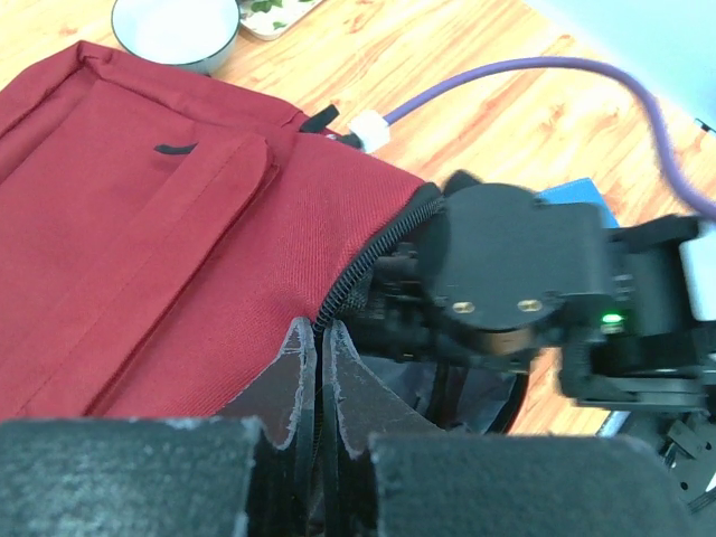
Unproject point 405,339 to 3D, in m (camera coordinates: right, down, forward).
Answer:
(0.023, 0.036, 0.247)

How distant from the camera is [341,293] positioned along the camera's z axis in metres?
0.139

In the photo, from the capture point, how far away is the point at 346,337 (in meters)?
0.127

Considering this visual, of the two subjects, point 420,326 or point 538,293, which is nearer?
point 538,293

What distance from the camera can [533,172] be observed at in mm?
483

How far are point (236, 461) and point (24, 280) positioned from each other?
0.342 meters

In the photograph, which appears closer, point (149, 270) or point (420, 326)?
point (420, 326)

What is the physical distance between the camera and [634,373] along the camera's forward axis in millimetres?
204

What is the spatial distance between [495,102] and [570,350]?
14.30 inches

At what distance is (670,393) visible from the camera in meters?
0.213

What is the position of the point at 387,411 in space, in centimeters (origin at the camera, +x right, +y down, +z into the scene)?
(0.5, 2.4, 8.1)

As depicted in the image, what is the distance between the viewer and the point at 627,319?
0.631 feet

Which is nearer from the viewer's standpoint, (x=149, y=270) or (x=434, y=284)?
(x=434, y=284)

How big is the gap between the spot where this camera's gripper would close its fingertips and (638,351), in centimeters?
13.3

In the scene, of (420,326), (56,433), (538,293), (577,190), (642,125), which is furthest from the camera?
(642,125)

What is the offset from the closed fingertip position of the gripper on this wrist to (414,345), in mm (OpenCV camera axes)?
(40, 20, 99)

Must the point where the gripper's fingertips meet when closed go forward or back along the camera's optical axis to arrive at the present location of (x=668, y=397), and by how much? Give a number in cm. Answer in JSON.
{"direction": "forward", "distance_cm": 6.5}

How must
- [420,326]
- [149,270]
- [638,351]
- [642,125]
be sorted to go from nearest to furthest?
[638,351] → [420,326] → [149,270] → [642,125]

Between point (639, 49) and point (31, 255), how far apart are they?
62.6 centimetres

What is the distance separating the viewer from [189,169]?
1.018 feet

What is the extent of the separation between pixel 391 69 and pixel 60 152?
32.4 centimetres

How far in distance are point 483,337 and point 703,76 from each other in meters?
0.541

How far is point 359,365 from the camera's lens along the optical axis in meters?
0.105

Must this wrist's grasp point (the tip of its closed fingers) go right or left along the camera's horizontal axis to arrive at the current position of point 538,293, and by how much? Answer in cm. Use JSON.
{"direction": "right", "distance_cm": 7.0}

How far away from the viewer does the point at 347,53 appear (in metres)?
0.504

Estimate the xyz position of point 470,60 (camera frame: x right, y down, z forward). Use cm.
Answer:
(11.8, -22.1, 52.3)

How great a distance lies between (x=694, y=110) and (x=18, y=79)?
66.7cm
